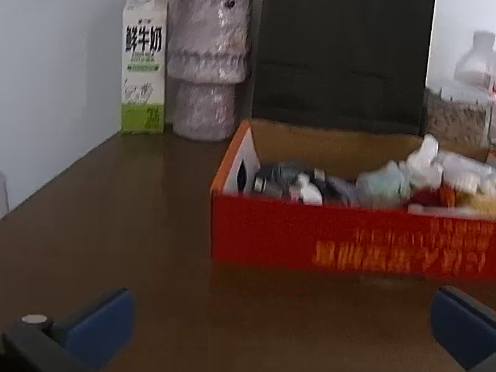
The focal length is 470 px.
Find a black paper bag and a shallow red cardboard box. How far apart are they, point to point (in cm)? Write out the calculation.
Black paper bag: pixel (348, 12), depth: about 64.9 cm
Shallow red cardboard box: pixel (254, 230), depth: about 38.0 cm
Offset in the image plane: about 30.7 cm
Depth offset = 64.9 - 38.0 = 26.9 cm
Total distance = sqrt(offset in the image plane^2 + depth offset^2) = sqrt(30.7^2 + 26.9^2) = 40.8 cm
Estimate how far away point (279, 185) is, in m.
0.457
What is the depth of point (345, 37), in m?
0.660
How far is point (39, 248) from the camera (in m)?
0.393
